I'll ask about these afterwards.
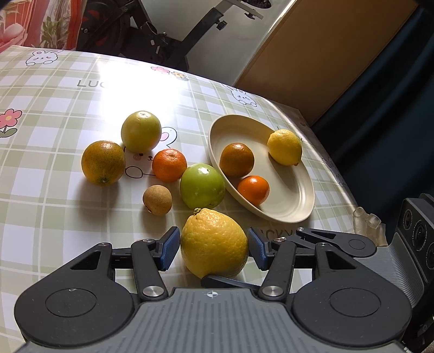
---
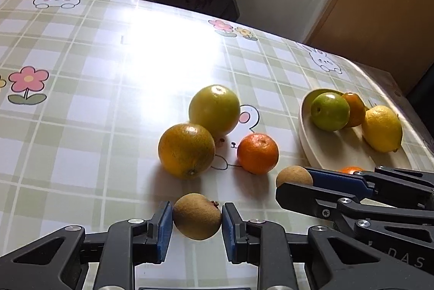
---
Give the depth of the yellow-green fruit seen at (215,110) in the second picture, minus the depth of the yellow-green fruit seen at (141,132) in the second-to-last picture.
0.043 meters

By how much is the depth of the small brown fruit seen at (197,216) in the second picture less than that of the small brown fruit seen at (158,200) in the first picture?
0.035 meters

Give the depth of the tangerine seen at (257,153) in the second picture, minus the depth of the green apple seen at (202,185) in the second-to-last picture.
0.047 meters

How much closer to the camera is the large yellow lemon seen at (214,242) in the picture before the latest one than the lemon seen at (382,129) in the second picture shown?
0.173 meters

